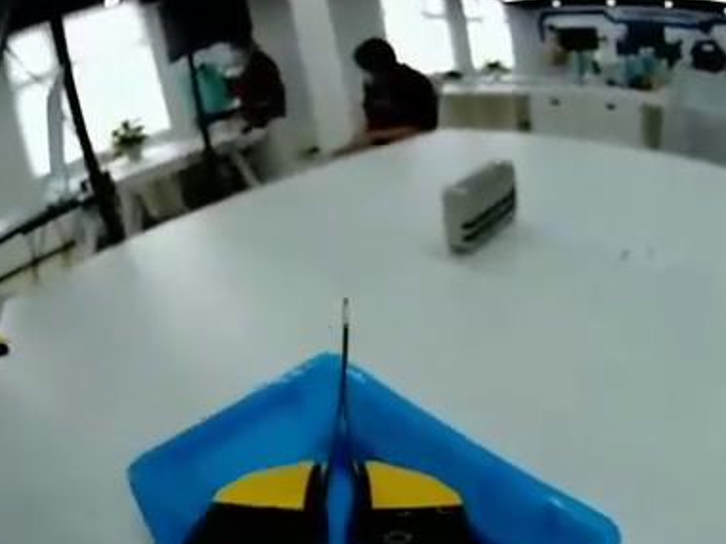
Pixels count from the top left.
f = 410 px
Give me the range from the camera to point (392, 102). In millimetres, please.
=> The depth of point (392, 102) is 1919 millimetres.
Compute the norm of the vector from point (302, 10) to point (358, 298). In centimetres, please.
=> As the crow flies, point (302, 10) to point (358, 298) is 403 centimetres.
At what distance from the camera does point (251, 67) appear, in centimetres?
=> Along the camera's viewing axis, point (251, 67) is 221 centimetres out.
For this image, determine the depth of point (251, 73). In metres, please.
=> From where the picture was taken, point (251, 73) is about 2.21 metres away.
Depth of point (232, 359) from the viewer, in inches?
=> Point (232, 359) sits 12 inches from the camera.
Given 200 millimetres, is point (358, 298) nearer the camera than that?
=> nope
